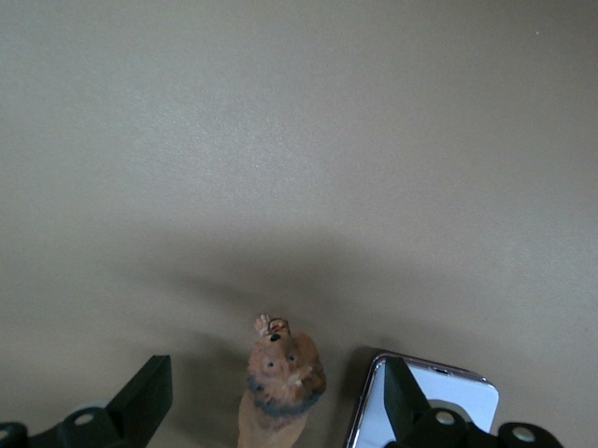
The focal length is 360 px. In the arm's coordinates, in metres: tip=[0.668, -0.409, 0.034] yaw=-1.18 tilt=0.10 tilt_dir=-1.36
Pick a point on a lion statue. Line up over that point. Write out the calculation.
Lion statue: pixel (280, 385)
Spot straight below the gripper: (279, 364)
Gap right in the image ≈ 0.000 m
Gap up in the image ≈ 0.008 m, after correcting for the viewing angle (in raw pixels, the point is below the landing spot)
Image right, in the arm's axes = (cos(yaw), sin(yaw)) = (cos(-1.18), sin(-1.18)) = (0.381, -0.925)
Image up, in the arm's axes = (-sin(yaw), cos(yaw)) = (0.925, 0.381)
Move = gap right × image right + gap up × image up = 0.000 × (0.381, -0.925) + 0.008 × (0.925, 0.381) = (0.007, 0.003) m
New position = tip + move = (0.668, -0.409) + (0.007, 0.003) = (0.675, -0.406) m
Length of the move = √(0.007² + 0.003²) = 0.008 m
Lined up already (within 0.02 m)? 0.008 < 0.02, so yes
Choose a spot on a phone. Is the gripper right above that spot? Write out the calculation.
Phone: pixel (448, 397)
Spot straight below the gripper: (279, 364)
Gap right in the image ≈ 0.097 m
Gap up in the image ≈ -0.041 m
Image right, in the arm's axes = (cos(yaw), sin(yaw)) = (cos(-1.18), sin(-1.18)) = (0.381, -0.925)
Image up, in the arm's axes = (-sin(yaw), cos(yaw)) = (0.925, 0.381)
Move = gap right × image right + gap up × image up = 0.097 × (0.381, -0.925) + (-0.041) × (0.925, 0.381) = (-0.001, -0.105) m
New position = tip + move = (0.668, -0.409) + (-0.001, -0.105) = (0.667, -0.514) m
Length of the move = √((-0.001)² + (-0.105)²) = 0.105 m
Lined up (within 0.02 m)? 0.105 ≥ 0.02, so no
